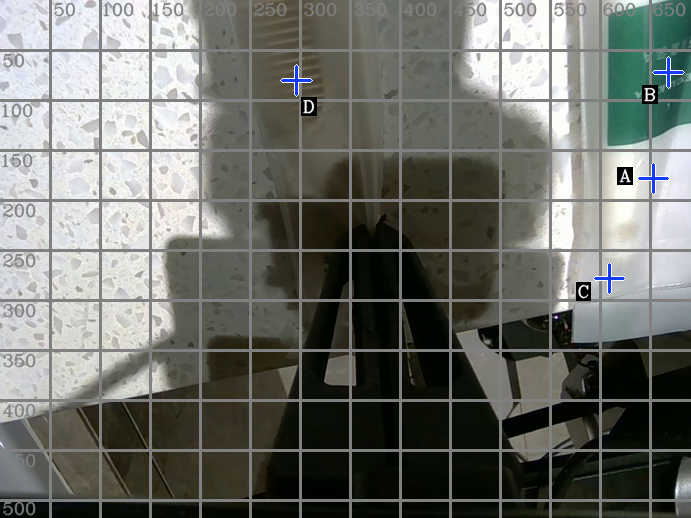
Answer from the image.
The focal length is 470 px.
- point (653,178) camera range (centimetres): 11.4
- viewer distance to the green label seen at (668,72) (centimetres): 10.4
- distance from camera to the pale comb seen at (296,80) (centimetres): 11.6
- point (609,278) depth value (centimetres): 13.0
